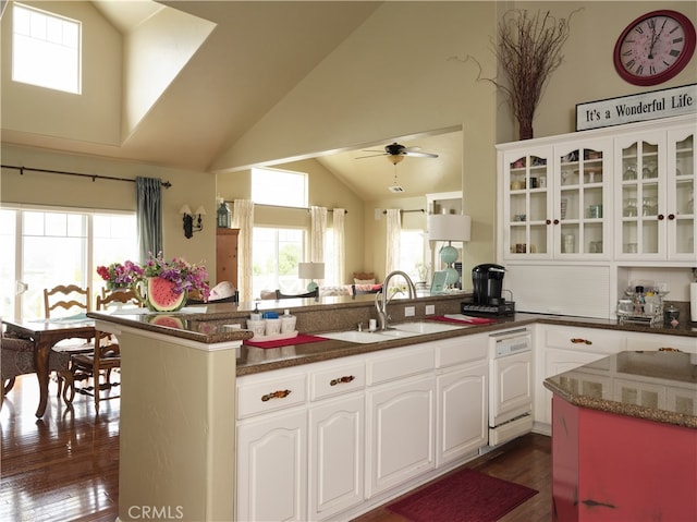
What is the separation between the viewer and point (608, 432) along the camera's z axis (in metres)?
1.50

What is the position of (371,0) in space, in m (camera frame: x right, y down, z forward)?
(0.22, -2.43, 4.86)

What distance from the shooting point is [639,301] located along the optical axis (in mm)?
3523

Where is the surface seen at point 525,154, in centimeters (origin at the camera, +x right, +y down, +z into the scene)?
(138, -83, 406)

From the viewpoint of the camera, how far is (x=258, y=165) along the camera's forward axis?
21.6 feet

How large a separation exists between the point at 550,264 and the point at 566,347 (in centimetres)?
69

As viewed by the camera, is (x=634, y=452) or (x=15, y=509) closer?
(x=634, y=452)

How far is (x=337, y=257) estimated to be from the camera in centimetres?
1091

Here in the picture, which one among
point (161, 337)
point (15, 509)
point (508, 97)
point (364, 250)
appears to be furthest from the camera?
point (364, 250)

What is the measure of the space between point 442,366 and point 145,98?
184 inches

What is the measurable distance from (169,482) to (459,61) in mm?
3793

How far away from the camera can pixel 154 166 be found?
6910 mm

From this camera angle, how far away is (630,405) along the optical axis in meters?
1.43

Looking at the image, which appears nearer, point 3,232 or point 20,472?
point 20,472

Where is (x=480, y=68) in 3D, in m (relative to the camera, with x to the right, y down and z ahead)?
(1.07, -1.56, 4.21)

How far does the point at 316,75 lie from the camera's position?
18.6ft

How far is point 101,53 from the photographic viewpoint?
6.16 meters

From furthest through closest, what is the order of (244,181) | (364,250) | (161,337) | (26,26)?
(364,250) > (244,181) > (26,26) > (161,337)

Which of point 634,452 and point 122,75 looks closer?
point 634,452

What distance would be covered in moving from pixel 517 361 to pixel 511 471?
0.73 metres

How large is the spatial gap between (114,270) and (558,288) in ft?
10.2

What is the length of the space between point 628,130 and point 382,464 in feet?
9.13

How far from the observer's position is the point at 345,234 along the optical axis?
11.2 meters
